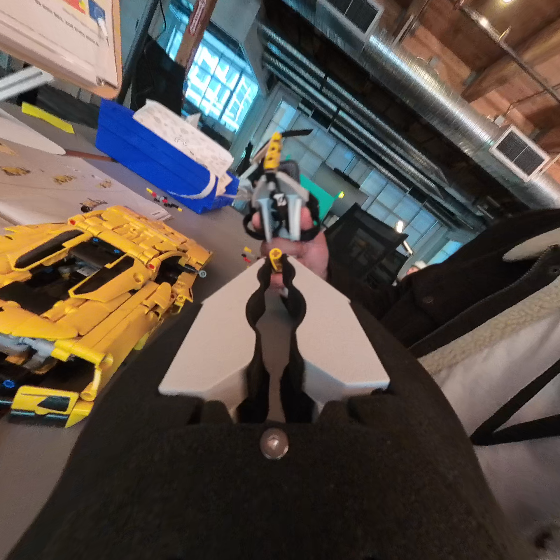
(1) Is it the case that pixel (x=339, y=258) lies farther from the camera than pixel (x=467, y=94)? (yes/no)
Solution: no
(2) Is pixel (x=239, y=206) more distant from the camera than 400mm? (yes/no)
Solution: yes
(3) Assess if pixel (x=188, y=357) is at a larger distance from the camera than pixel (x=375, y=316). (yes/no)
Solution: no
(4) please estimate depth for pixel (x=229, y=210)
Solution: 770mm
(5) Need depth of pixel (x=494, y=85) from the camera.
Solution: 2715mm
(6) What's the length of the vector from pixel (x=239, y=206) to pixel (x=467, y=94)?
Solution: 4116mm
